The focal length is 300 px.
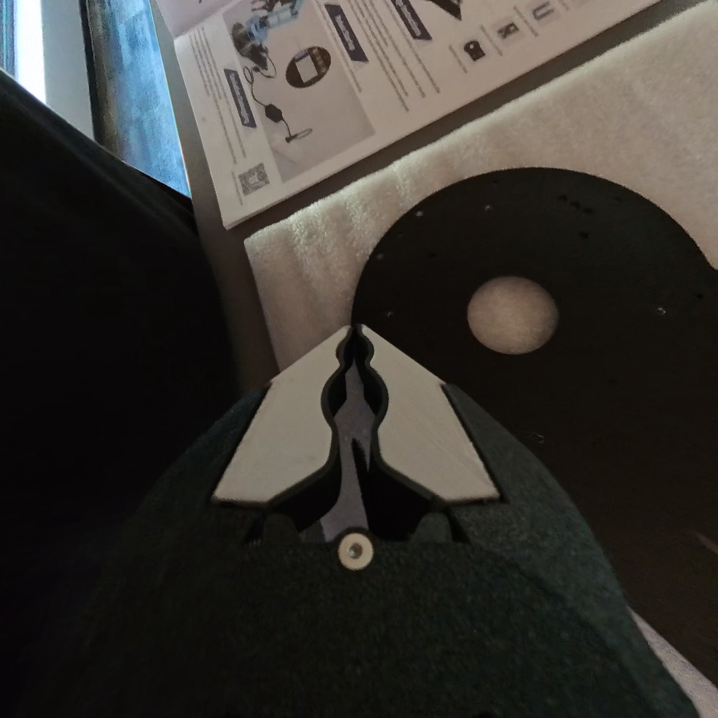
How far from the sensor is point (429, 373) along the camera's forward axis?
101 mm

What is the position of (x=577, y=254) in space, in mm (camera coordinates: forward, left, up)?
(144, -105, 50)

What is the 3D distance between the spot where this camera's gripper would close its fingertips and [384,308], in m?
0.022

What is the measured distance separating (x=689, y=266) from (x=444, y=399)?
137 millimetres

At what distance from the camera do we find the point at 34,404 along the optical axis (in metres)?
0.104

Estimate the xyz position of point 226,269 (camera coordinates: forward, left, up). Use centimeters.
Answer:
(20.2, 8.8, 6.0)

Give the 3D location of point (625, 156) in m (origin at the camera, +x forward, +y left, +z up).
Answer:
(0.151, -0.133, 0.101)

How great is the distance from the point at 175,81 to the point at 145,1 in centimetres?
338.8

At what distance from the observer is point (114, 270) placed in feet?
0.461

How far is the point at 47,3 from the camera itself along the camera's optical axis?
201.0cm

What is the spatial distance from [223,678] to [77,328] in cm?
13.7

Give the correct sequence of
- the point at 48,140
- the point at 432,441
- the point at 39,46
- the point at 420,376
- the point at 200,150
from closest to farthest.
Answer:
the point at 432,441, the point at 420,376, the point at 48,140, the point at 200,150, the point at 39,46

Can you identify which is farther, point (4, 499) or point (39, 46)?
point (39, 46)

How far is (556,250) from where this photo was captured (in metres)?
0.147

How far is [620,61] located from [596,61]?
12 millimetres

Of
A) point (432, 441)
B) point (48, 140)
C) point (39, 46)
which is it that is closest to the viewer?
point (432, 441)

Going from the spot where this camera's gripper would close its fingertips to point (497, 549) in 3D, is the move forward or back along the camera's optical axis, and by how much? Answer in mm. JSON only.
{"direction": "back", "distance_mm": 97}

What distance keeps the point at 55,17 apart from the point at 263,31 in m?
3.381

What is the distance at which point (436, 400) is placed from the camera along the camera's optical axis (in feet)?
0.294

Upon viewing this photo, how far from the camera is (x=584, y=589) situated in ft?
0.165

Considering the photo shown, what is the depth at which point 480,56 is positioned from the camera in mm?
185

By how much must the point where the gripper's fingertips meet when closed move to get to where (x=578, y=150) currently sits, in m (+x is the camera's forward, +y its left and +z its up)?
(0.005, -0.115, 0.093)

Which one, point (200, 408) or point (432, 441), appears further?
point (200, 408)

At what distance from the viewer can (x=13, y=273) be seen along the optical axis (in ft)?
0.361

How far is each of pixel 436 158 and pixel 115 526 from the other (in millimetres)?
239

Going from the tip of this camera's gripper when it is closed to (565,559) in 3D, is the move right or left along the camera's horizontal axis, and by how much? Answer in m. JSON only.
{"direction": "right", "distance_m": 0.038}

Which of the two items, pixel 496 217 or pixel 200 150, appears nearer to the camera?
pixel 496 217
